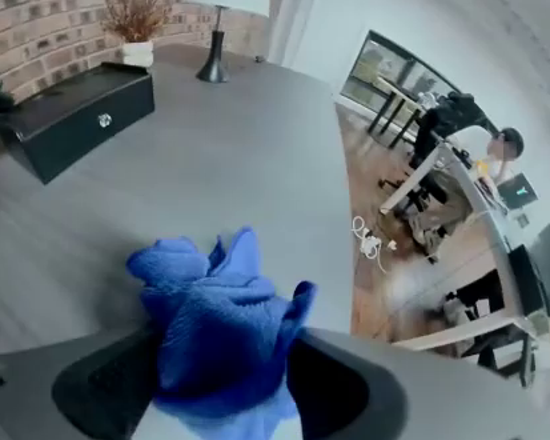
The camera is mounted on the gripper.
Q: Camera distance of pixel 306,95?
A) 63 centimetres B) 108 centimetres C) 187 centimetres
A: A
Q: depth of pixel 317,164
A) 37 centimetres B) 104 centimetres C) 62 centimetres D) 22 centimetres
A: A
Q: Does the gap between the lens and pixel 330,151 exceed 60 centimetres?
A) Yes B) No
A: B
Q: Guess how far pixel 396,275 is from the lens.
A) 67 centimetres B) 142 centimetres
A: B
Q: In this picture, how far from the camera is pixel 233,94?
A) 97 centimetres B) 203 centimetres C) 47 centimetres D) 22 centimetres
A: C
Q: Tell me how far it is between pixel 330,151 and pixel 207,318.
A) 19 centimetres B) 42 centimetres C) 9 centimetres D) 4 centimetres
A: B
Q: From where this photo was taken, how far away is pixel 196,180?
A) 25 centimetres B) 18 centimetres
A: A
